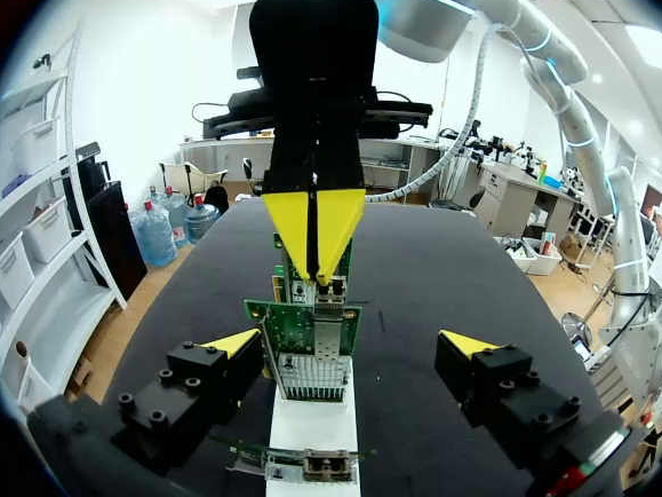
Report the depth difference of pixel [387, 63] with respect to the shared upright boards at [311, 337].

About 198 centimeters.

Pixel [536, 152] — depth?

About 198 centimeters.

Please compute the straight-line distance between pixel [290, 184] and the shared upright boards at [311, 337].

About 9 centimeters.

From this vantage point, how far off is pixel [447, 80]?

About 207 centimeters.

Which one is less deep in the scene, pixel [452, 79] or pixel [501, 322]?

Pixel [501, 322].

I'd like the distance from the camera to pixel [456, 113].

About 229 centimeters.

